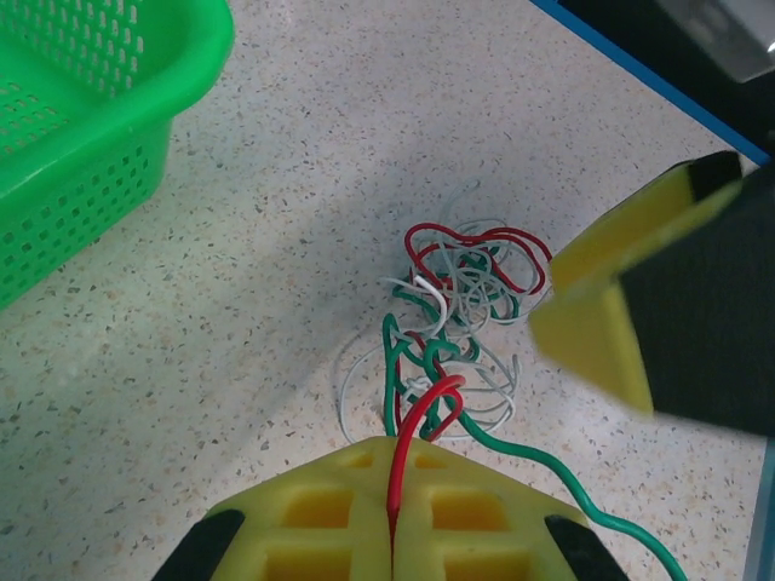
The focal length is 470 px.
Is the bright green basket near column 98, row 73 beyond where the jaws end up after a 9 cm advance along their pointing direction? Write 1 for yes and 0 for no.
1
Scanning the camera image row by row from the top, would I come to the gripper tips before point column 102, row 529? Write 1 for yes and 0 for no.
1
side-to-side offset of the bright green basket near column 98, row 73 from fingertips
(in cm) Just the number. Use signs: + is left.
+15.5
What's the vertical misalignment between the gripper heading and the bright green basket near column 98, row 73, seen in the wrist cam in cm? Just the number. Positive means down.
-6.3
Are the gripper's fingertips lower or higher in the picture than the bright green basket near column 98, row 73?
lower
